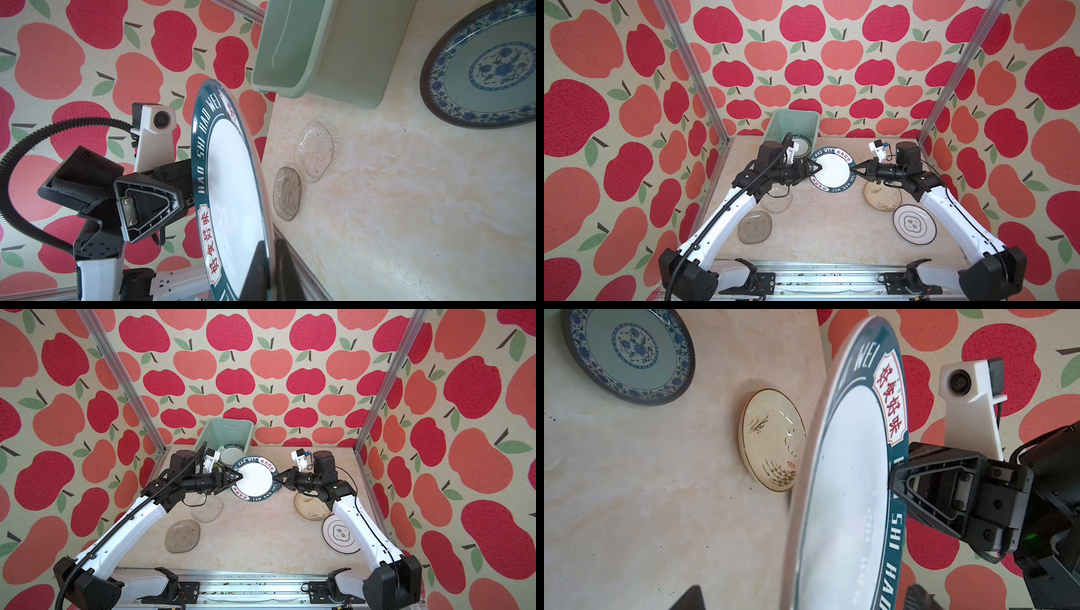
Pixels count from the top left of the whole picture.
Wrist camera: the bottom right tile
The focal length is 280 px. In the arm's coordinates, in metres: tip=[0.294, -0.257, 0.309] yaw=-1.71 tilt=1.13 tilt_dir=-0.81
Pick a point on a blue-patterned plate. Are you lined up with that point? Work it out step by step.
Blue-patterned plate: at (628, 340)
Going straight down, the gripper lands at: (549, 561)
Offset right in the picture ≈ 0.019 m
Offset up in the picture ≈ 0.238 m
Picture right, in the arm's axes = (cos(yaw), sin(yaw)) = (cos(-1.71), sin(-1.71)) = (-0.139, -0.990)
Picture up, in the arm's axes = (-sin(yaw), cos(yaw)) = (0.990, -0.139)
Move = offset right × picture right + offset up × picture up = 0.019 × (-0.139, -0.990) + 0.238 × (0.990, -0.139) = (0.233, -0.052) m
New position = tip + move = (0.294, -0.257) + (0.233, -0.052) = (0.527, -0.309) m
Distance to move = √(0.233² + (-0.052)²) = 0.239 m
Lined up (within 0.02 m)? 0.239 ≥ 0.02, so no
